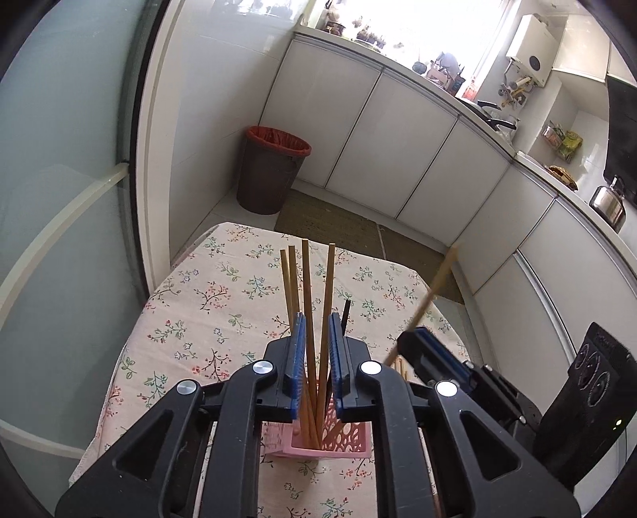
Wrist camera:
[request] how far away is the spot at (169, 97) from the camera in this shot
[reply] about 0.170m
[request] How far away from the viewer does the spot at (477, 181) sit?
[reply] about 1.016m
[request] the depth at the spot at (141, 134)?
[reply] about 0.159m
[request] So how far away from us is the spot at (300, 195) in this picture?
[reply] about 1.175m
